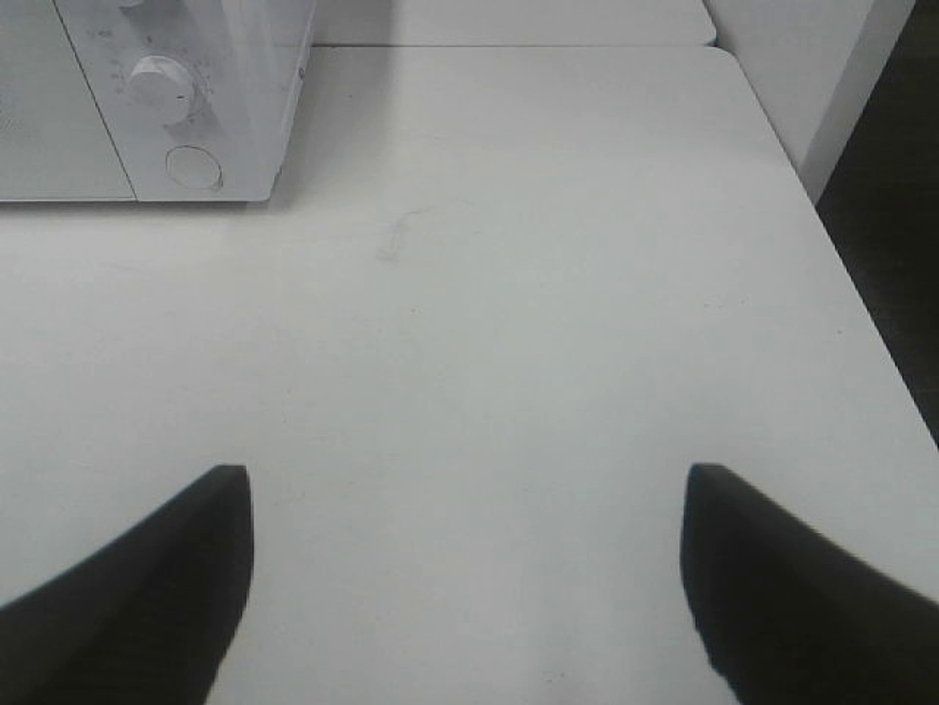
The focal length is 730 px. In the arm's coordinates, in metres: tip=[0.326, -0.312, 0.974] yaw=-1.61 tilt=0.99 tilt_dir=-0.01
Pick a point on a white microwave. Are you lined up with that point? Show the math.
White microwave: pixel (135, 99)
Going straight down, the gripper lands: below the image
Offset right in the image ≈ -0.198 m
Offset up in the image ≈ 0.320 m
Image right, in the arm's axes = (cos(yaw), sin(yaw)) = (cos(-1.61), sin(-1.61)) = (-0.039, -0.999)
Image up, in the arm's axes = (-sin(yaw), cos(yaw)) = (0.999, -0.039)
Move = offset right × image right + offset up × image up = -0.198 × (-0.039, -0.999) + 0.320 × (0.999, -0.039) = (0.327, 0.185) m
New position = tip + move = (0.326, -0.312) + (0.327, 0.185) = (0.653, -0.127) m
Length of the move = √(0.327² + 0.185²) = 0.376 m
Lined up (within 0.02 m)? 0.376 ≥ 0.02, so no
